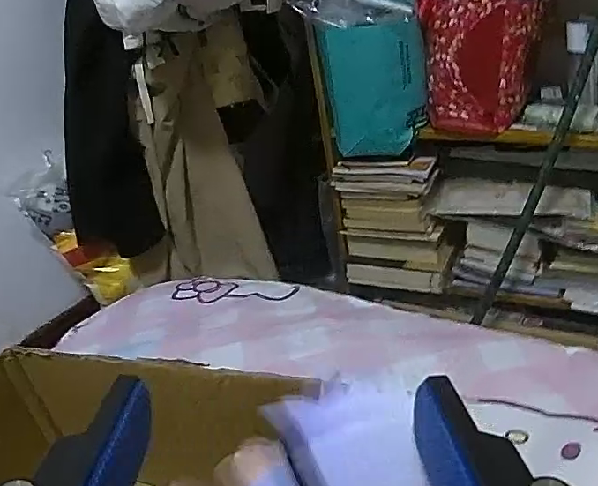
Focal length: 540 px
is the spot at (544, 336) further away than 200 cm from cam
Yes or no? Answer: No
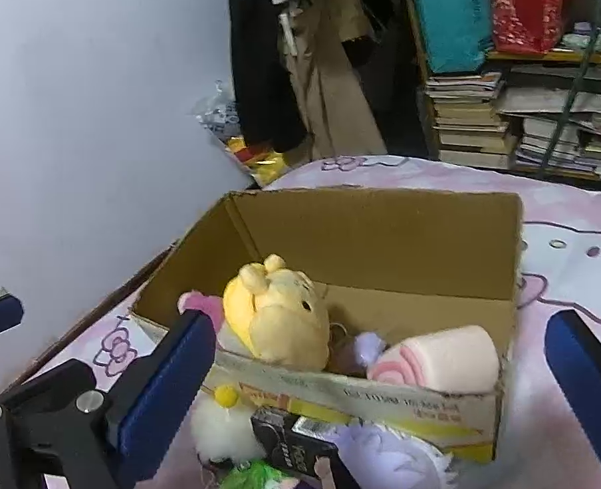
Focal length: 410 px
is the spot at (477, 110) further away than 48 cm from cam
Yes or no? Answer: Yes
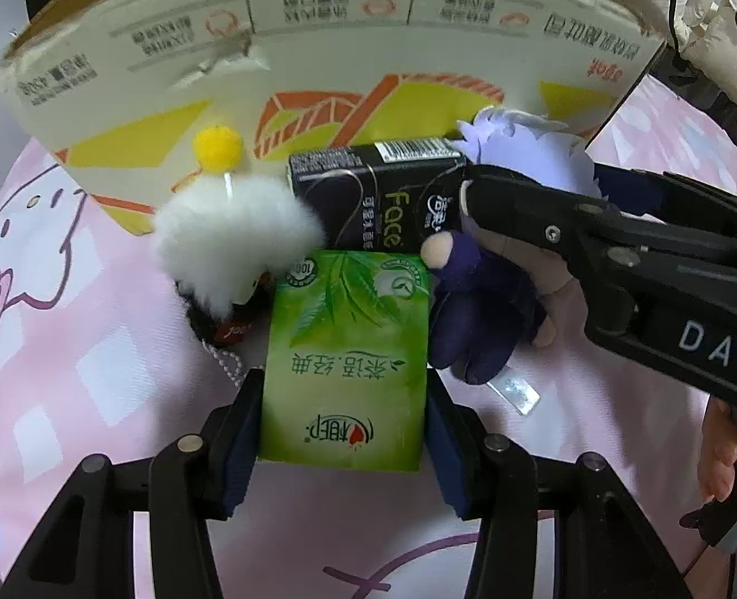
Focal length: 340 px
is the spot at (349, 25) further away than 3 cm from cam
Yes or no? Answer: Yes
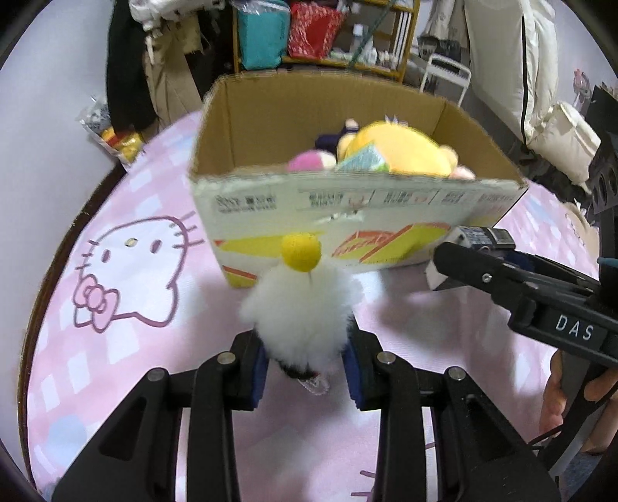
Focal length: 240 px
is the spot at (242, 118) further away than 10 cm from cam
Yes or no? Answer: Yes
